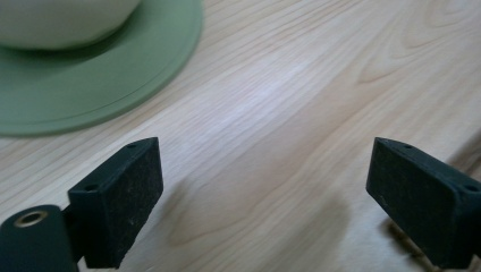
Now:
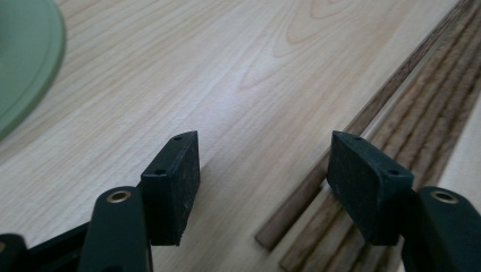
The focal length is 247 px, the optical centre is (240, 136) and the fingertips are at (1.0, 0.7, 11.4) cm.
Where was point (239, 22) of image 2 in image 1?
[357, 21]
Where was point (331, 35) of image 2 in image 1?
[448, 44]
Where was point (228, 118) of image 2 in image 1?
[348, 107]
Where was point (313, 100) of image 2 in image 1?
[430, 102]
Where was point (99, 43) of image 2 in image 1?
[232, 23]
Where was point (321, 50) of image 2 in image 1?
[438, 57]
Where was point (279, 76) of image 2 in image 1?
[396, 76]
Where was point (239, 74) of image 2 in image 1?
[358, 68]
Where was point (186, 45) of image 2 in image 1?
[308, 36]
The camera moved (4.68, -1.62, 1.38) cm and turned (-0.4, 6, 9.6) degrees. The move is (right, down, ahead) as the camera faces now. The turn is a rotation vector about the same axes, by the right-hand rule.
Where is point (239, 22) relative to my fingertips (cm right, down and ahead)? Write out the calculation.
Same point in image 1: (357, 21)
Lens distortion: small
Without the rotation = (357, 21) rotated by (0.4, -6, -9.6) degrees = (307, 8)
Parallax in x = 307 - 239 = 68 px
Pixels from centre = 307 - 240 = 67 px
Depth = (focal length * move right - pixels from centre * move ahead) / parallax = (247 * 4.68 - 67 * 1.38) / 68 = (1155.96 - 92.46) / 68 = 1063.5 / 68 = 15.6 cm
Right of the camera = (x - centre x) * depth / focal length = (239 - 240) * 15.6 / 247 = -0.1 cm
Down from the camera = (y - centre y) * depth / focal length = (22 - 136) * 15.6 / 247 = -7.2 cm
From the fingertips = (right, down, depth) - fingertips = (-0.1, -7.2, 15.6) - (1.0, 0.7, 11.4) = (-1.1, -7.9, 4.2) cm
If I closed now, would that point be between the fingertips? no
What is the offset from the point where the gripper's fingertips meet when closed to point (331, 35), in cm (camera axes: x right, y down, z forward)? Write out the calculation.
Same point in image 1: (448, 44)
Lens distortion: small
Without the rotation = (448, 44) rotated by (0.4, -6, -9.6) degrees = (391, 20)
Parallax in x = 391 - 331 = 60 px
Pixels from centre = 391 - 240 = 151 px
Depth = (focal length * move right - pixels from centre * move ahead) / parallax = (247 * 4.68 - 151 * 1.38) / 60 = (1155.96 - 208.38) / 60 = 947.58 / 60 = 15.8 cm
Right of the camera = (x - centre x) * depth / focal length = (331 - 240) * 15.8 / 247 = 5.8 cm
Down from the camera = (y - centre y) * depth / focal length = (35 - 136) * 15.8 / 247 = -6.5 cm
From the fingertips = (right, down, depth) - fingertips = (5.8, -6.5, 15.8) - (1.0, 0.7, 11.4) = (4.8, -7.2, 4.4) cm
If I closed now, would that point be between the fingertips? no
